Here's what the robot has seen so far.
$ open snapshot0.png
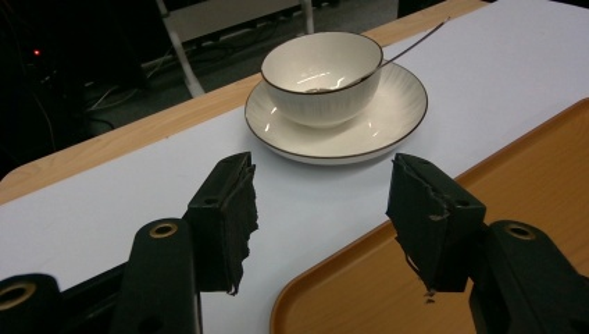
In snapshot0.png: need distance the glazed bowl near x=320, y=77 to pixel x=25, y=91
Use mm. 1234 millimetres
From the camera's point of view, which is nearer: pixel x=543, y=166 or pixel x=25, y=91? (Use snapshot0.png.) pixel x=543, y=166
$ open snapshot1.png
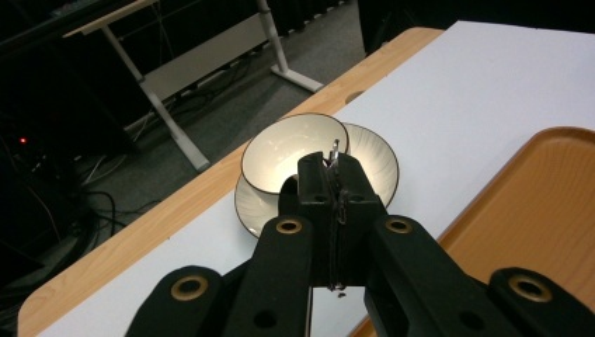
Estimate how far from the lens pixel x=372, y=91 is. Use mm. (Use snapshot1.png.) 472 millimetres
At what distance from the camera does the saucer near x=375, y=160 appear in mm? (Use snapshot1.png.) 346 millimetres
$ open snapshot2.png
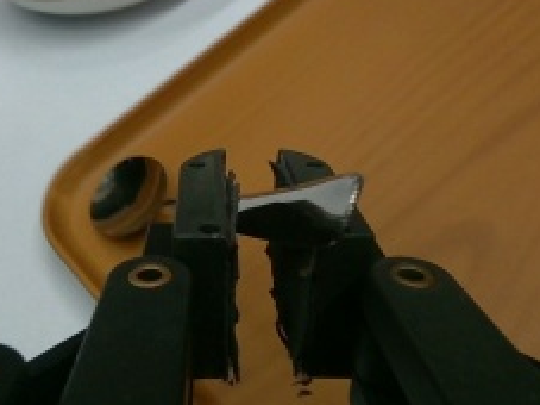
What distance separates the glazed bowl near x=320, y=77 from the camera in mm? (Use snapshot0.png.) 333 millimetres
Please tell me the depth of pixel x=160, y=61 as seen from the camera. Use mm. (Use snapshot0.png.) 1887 millimetres
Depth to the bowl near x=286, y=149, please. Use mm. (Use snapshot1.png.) 355 millimetres
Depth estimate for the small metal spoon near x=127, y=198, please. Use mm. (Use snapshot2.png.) 199 millimetres
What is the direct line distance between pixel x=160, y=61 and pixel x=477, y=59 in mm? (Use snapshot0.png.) 1921 millimetres
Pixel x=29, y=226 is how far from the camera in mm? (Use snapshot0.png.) 284 millimetres
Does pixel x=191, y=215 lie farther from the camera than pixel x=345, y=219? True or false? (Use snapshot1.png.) true
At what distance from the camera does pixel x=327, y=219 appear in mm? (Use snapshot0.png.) 247 millimetres
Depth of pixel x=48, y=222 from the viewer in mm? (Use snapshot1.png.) 1207 millimetres
